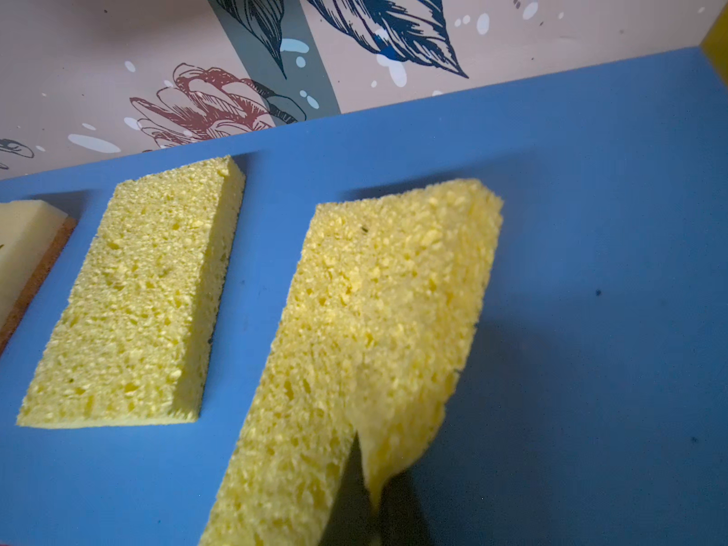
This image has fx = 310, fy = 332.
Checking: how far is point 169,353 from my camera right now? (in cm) Approx. 12.3 centimeters
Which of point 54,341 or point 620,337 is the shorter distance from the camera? Point 620,337
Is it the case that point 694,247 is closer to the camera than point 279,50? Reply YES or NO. YES
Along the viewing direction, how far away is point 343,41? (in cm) Approx. 29.6 centimeters
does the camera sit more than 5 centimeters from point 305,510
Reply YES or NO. YES
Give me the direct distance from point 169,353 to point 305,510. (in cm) Approx. 8.0 centimeters
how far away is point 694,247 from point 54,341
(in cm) Approx. 25.8 centimeters
